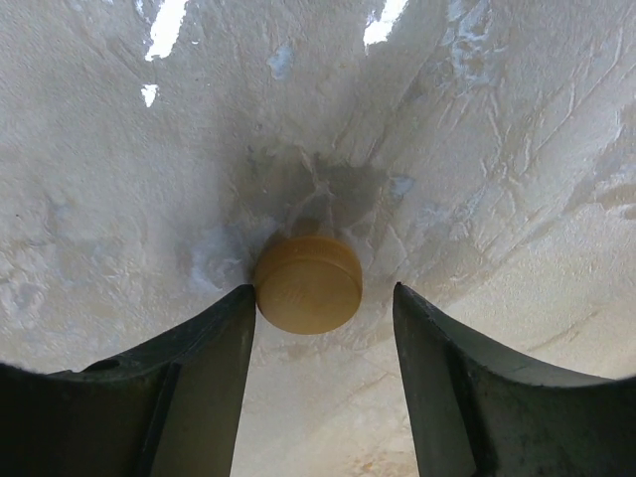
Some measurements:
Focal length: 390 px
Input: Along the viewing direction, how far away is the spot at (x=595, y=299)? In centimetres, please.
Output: 16.5
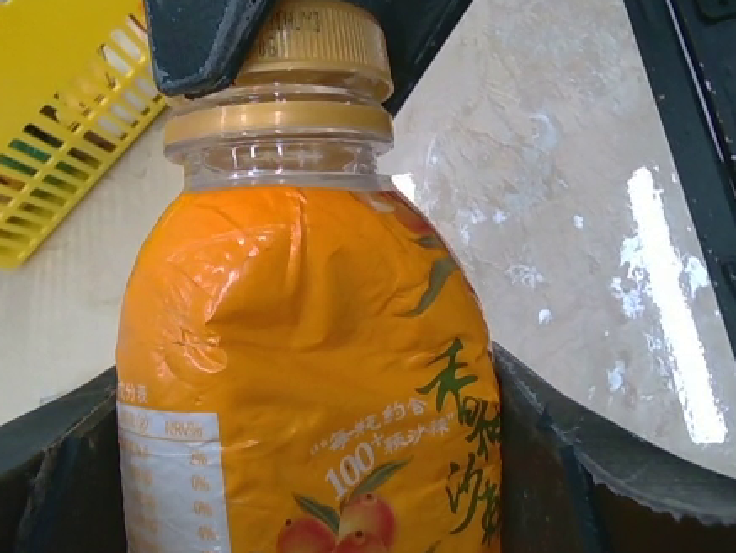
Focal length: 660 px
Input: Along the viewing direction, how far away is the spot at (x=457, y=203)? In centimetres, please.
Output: 48.1
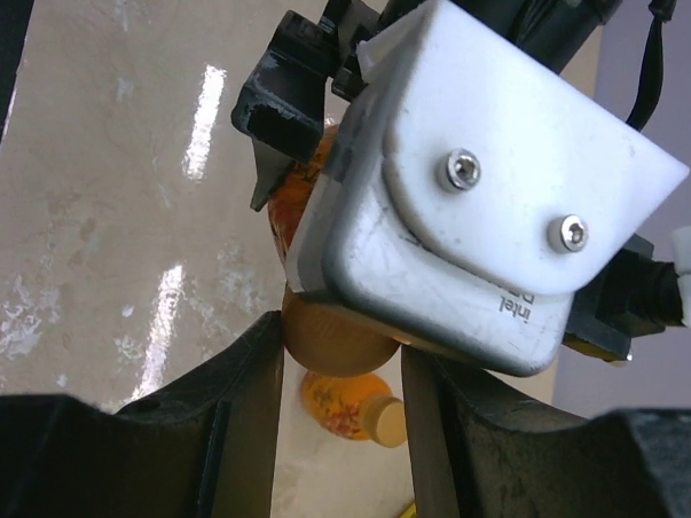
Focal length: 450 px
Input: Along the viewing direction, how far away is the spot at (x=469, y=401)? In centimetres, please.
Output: 7.5
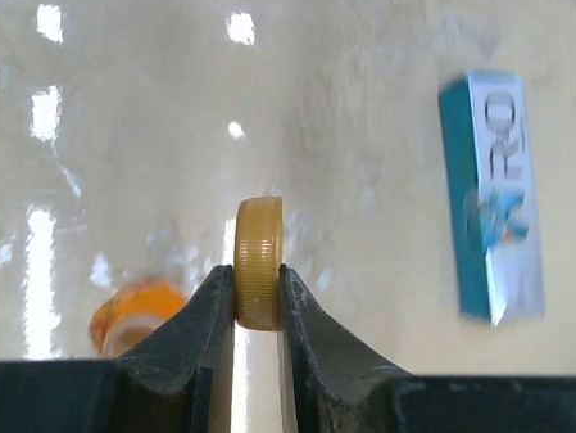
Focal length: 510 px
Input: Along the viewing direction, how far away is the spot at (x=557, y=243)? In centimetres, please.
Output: 44.5
